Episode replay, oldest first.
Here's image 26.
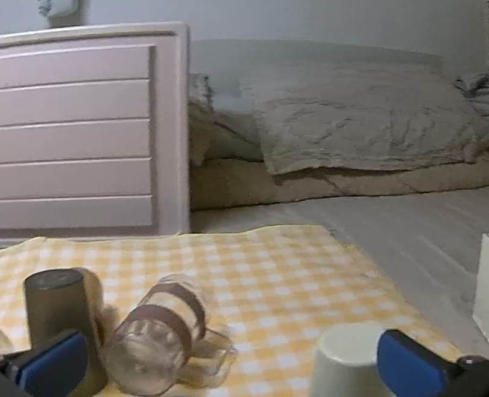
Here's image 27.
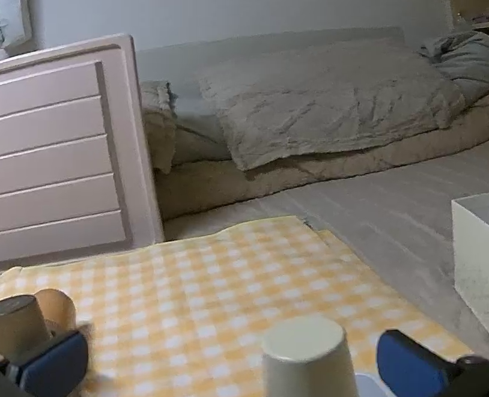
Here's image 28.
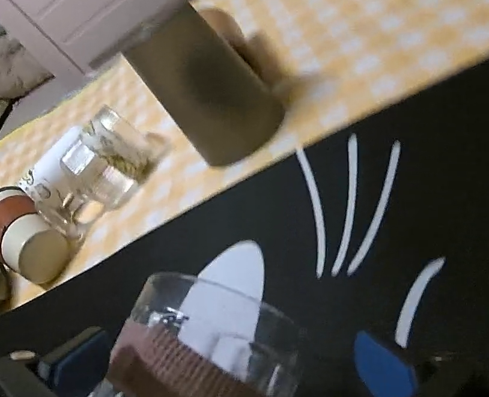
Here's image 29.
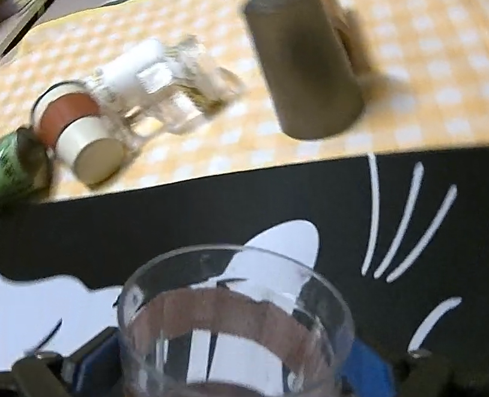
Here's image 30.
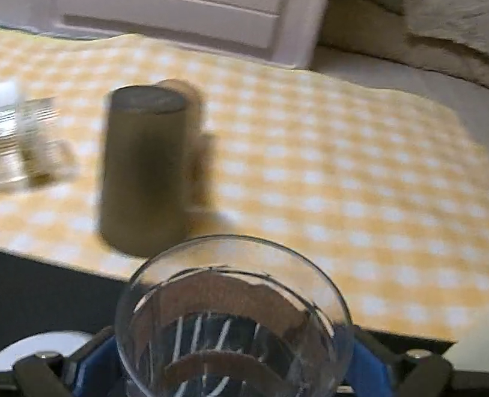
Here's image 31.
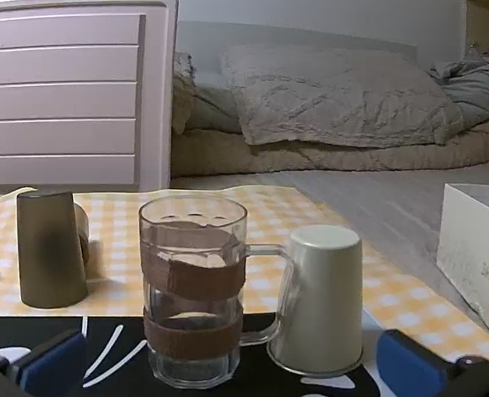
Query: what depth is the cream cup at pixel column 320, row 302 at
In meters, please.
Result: 0.323 m
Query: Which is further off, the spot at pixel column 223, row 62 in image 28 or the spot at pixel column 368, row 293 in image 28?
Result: the spot at pixel column 223, row 62 in image 28
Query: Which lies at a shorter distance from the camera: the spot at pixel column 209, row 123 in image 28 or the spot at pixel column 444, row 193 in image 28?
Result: the spot at pixel column 444, row 193 in image 28
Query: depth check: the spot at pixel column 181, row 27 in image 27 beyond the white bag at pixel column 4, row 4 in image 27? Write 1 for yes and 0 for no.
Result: 1
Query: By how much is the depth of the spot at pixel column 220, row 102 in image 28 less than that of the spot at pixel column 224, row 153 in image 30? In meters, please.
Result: 0.160 m
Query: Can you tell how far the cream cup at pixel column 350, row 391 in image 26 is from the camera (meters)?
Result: 0.270 m
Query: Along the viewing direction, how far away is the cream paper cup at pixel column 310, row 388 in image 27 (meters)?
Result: 0.257 m
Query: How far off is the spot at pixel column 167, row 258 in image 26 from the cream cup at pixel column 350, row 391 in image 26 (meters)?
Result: 0.477 m
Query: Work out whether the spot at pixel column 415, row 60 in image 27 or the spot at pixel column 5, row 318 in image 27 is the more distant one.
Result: the spot at pixel column 415, row 60 in image 27
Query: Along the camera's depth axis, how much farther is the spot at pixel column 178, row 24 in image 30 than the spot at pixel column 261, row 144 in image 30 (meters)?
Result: 0.218 m
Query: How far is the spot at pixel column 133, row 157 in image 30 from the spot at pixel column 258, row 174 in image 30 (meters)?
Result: 0.175 m
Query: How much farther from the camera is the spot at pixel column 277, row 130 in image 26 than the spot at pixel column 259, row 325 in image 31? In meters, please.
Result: 0.667 m
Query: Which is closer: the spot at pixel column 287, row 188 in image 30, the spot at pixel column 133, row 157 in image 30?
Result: the spot at pixel column 133, row 157 in image 30
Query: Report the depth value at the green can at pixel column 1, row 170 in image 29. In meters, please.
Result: 0.427 m
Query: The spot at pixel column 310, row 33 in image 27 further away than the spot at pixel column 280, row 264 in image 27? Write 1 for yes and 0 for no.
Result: 1
